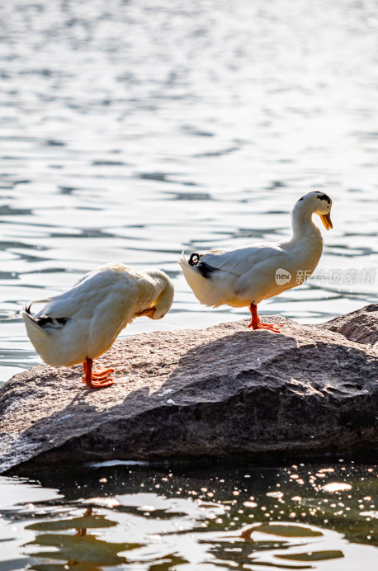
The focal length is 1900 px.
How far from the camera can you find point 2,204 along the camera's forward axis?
1135 inches

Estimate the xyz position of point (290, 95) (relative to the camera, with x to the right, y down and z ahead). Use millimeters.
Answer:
(2803, -5275, 52542)

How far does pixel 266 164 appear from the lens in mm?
35054

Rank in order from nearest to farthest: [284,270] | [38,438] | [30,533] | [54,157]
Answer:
[30,533] < [38,438] < [284,270] < [54,157]

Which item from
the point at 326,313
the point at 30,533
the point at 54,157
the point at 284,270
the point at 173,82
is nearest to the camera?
the point at 30,533

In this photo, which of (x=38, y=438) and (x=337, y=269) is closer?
(x=38, y=438)

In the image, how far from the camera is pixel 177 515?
10561 mm

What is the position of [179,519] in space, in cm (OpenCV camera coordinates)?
(-5, 129, 1045)

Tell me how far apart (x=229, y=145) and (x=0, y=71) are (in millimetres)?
20583

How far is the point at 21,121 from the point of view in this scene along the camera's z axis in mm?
42196

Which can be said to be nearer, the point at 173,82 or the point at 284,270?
the point at 284,270

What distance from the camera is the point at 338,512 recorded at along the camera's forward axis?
35.3ft

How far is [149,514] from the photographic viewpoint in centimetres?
1058

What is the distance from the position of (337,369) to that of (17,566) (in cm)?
413

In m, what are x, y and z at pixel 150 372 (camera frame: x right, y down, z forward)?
(-0.27, 0.62, 13.46)

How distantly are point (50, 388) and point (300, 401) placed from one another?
202cm

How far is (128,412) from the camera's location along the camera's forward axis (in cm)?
1208

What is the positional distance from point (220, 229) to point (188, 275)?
11347 mm

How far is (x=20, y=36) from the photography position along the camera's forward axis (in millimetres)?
75631

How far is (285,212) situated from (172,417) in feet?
52.9

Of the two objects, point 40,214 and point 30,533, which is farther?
point 40,214

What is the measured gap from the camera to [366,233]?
26.3 meters

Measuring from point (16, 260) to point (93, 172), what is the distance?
10033 mm
